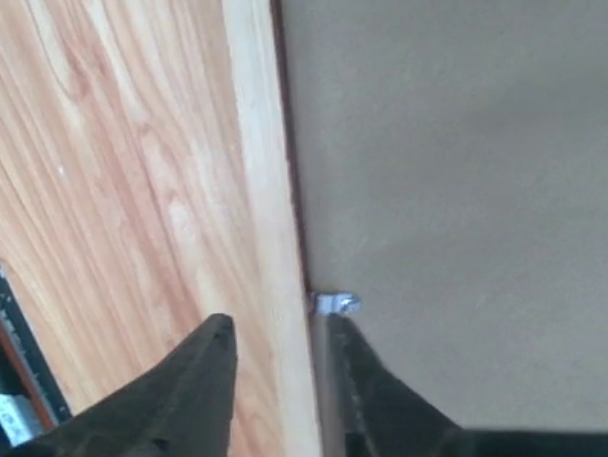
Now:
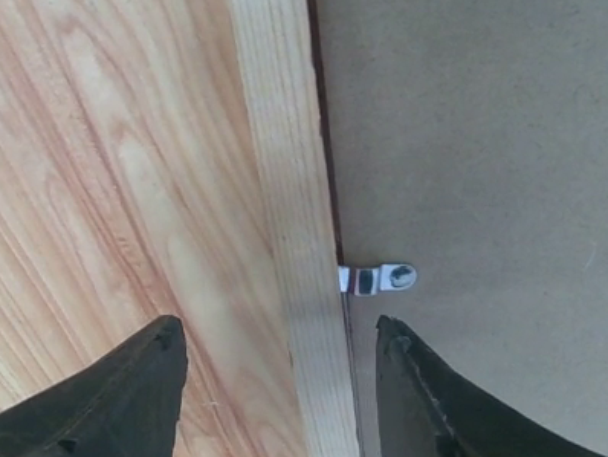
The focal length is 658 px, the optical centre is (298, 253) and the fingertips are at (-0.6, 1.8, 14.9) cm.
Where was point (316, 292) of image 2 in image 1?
[291, 311]
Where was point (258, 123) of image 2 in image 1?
[254, 195]
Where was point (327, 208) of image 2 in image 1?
[299, 253]
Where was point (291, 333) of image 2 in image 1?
[273, 339]
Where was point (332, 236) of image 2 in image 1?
[302, 272]
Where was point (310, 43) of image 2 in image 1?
[288, 146]
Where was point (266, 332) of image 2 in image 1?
[258, 339]
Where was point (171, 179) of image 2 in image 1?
[200, 229]
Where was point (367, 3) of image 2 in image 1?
[325, 124]
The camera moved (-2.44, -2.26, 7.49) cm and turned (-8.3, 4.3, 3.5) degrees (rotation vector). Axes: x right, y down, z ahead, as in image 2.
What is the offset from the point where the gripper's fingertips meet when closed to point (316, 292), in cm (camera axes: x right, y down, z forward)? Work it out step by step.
Match in image 1: (291, 311)
Lens distortion: small
Without the rotation = (291, 311) rotated by (8.3, -4.3, -3.5) degrees = (242, 217)
Shift in y = 217 − 292 = -75 px
Pixels from centre = 217 − 253 = -36 px
Depth = (focal length × move down − pixels from centre × move ahead) ÷ shift = (658 × (-2.26) − (-36) × 7.49) ÷ (-75) = (-1487.08 − (-269.64)) ÷ (-75) = -1217.44 ÷ (-75) = 16.2 cm
Right of the camera = (x − centre x) × depth ÷ focal length = (316 − 298) × 16.2 ÷ 658 = 0.4 cm
Down from the camera = (y − centre y) × depth ÷ focal length = (292 − 253) × 16.2 ÷ 658 = 1.0 cm
Offset = (right, down, depth) − fingertips = (0.4, 1.0, 16.2) − (-0.6, 1.8, 14.9) = (1.0, -0.8, 1.3) cm
Is that point where the fingertips would close? no
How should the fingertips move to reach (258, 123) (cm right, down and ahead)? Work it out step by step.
Match in image 1: (254, 195)
Lens distortion: small
Without the rotation = (254, 195) rotated by (8.3, -4.3, -3.5) degrees = (196, 101)
Shift in x = 196 − 258 = -62 px
Pixels from centre = 196 − 298 = -102 px
Depth = (focal length × move right − pixels from centre × move ahead) ÷ shift = (658 × (-2.44) − (-102) × 7.49) ÷ (-62) = (-1605.52 − (-763.98)) ÷ (-62) = -841.54 ÷ (-62) = 13.6 cm
Right of the camera = (x − centre x) × depth ÷ focal length = (258 − 298) × 13.6 ÷ 658 = -0.8 cm
Down from the camera = (y − centre y) × depth ÷ focal length = (123 − 253) × 13.6 ÷ 658 = -2.7 cm
Offset = (right, down, depth) − fingertips = (-0.8, -2.7, 13.6) − (-0.6, 1.8, 14.9) = (-0.2, -4.5, -1.3) cm
Is that point where the fingertips would close? no
